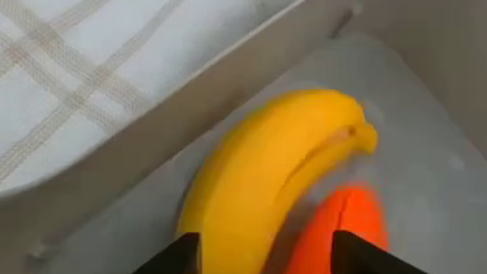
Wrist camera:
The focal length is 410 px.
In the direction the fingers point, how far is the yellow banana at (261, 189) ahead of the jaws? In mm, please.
20 mm.
